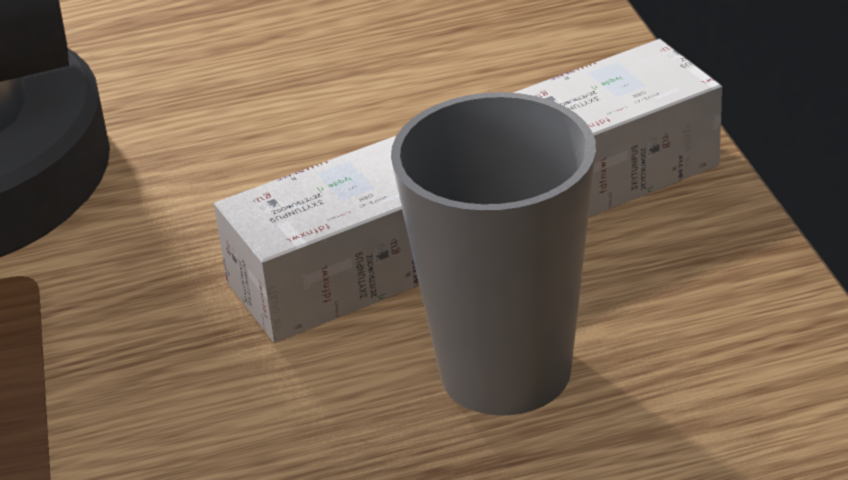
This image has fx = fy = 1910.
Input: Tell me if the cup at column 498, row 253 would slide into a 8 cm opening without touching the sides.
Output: Yes
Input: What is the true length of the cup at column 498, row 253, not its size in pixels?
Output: 10.7 cm
